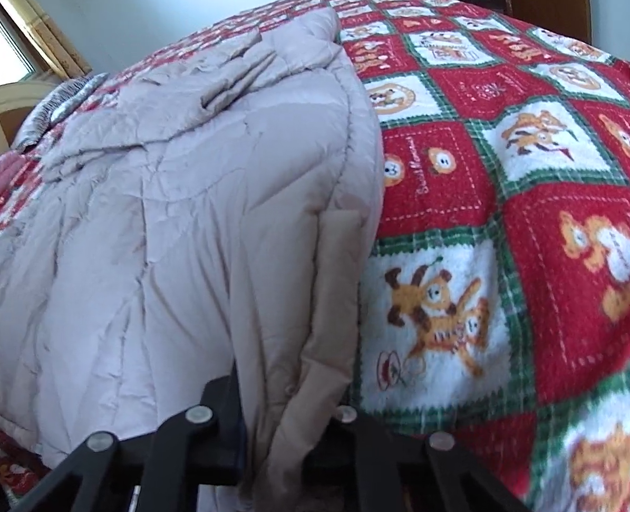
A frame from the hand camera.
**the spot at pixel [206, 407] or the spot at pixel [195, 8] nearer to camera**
The spot at pixel [206, 407] is closest.

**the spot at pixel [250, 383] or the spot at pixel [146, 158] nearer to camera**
The spot at pixel [250, 383] is closest.

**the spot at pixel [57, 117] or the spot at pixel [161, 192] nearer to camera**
The spot at pixel [161, 192] is closest.

